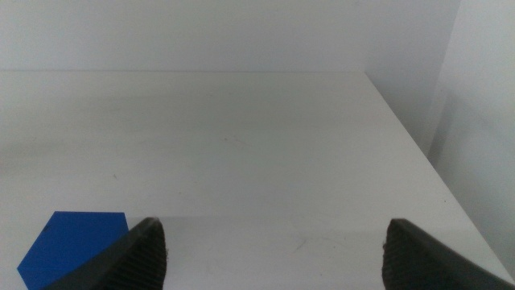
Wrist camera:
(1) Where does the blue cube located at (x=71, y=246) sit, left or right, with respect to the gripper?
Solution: left
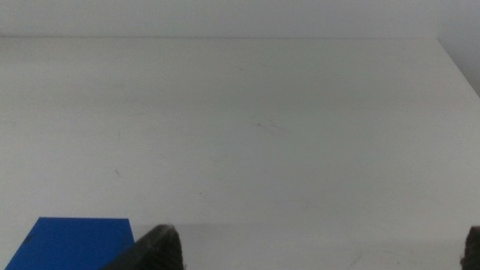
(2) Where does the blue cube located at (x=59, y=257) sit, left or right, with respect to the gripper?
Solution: left
